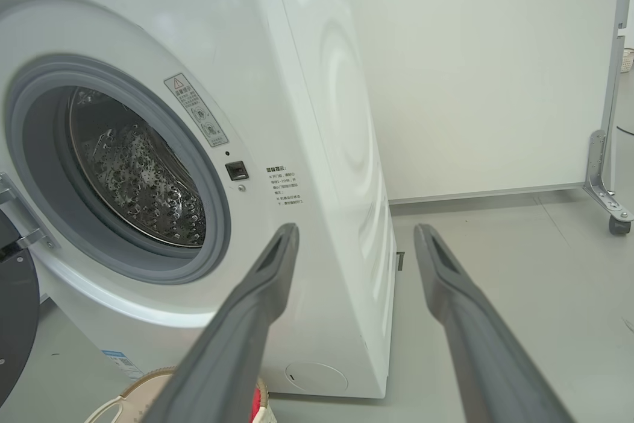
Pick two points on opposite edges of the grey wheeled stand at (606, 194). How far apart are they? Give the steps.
Real span ≈ 24.6 cm
Endpoints: (589, 142), (619, 234)
Span in pixels = √((619 − 589)² + (234 − 142)²) = 97 px
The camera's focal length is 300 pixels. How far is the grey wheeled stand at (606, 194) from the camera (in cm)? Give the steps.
Distance = focal length × real span ÷ span in pixels = 300 × 24.6 ÷ 97 = 76.1 cm
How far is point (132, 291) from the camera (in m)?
0.476
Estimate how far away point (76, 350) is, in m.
0.783
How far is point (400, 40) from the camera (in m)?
0.716
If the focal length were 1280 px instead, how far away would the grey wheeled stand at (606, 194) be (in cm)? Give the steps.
Distance = focal length × real span ÷ span in pixels = 1280 × 24.6 ÷ 97 = 324.6 cm
